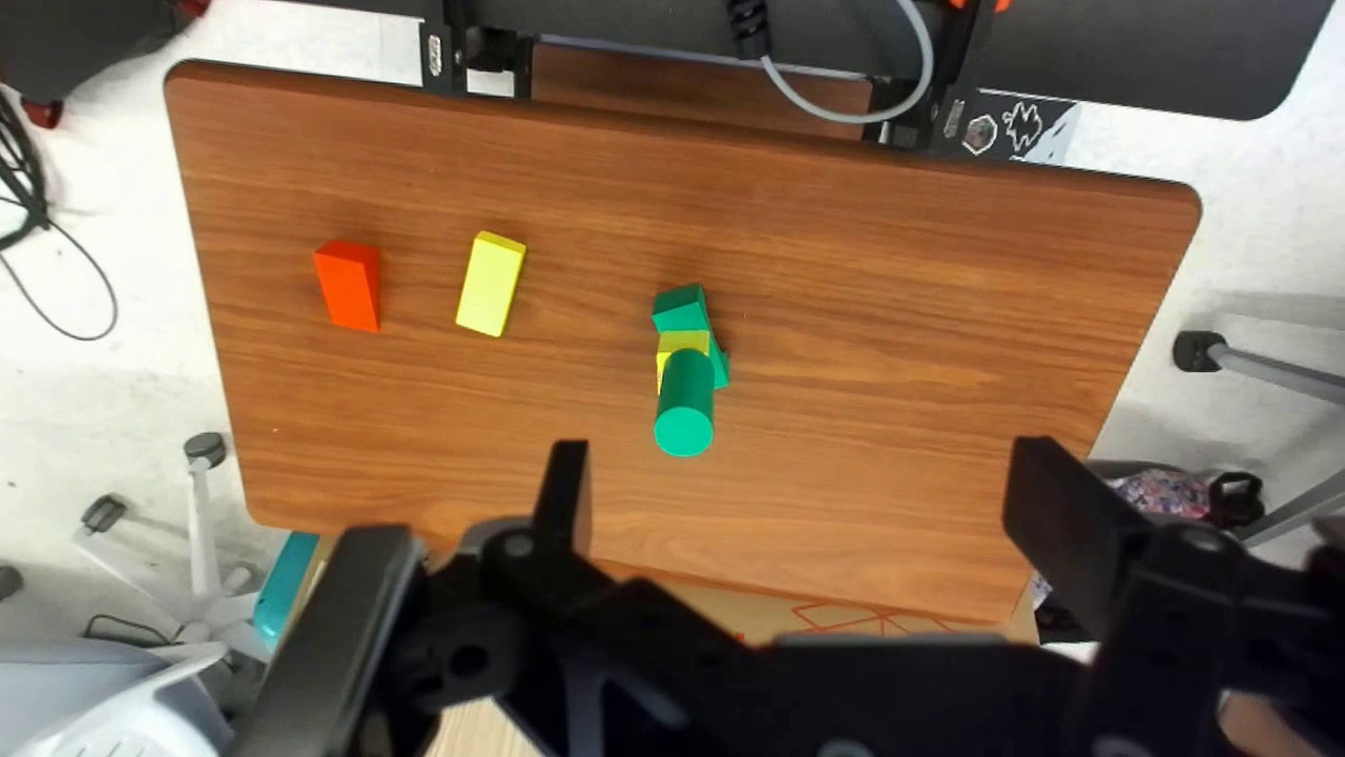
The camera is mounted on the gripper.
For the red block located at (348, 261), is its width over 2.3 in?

no

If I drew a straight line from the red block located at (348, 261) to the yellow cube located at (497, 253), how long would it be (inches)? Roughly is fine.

roughly 3 in

